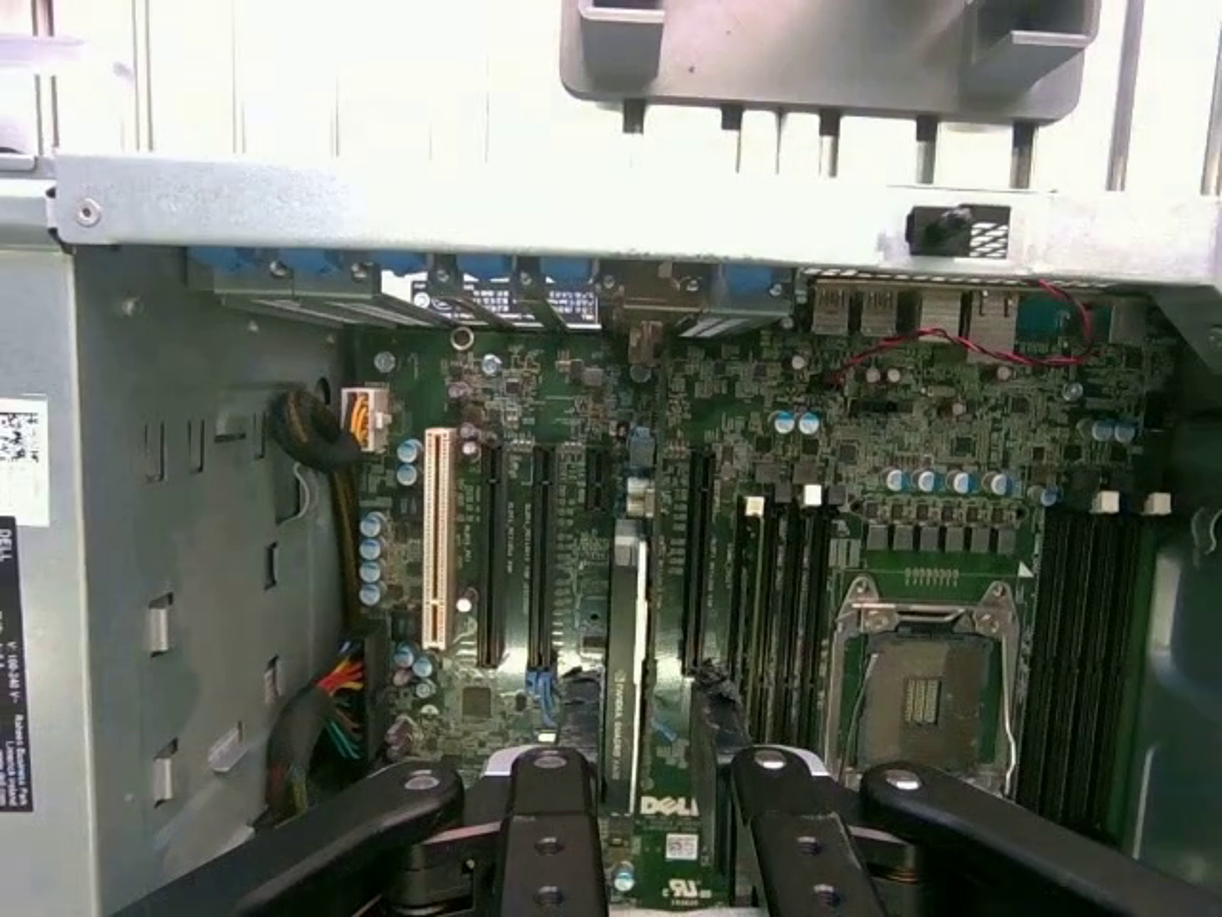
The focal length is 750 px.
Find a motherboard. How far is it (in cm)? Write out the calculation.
Location: (812, 526)
Edges: (389, 631), (1145, 558)
Size in the image = sqrt((1145 - 389)^2 + (631 - 558)^2) = 760 px
True size: about 30.5 cm
Depth = focal length * true size / size in the image = 750 * 30.5 / 760 = 30.1 cm
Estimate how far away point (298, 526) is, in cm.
26.4
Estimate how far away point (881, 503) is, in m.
0.299
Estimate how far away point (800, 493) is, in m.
0.287
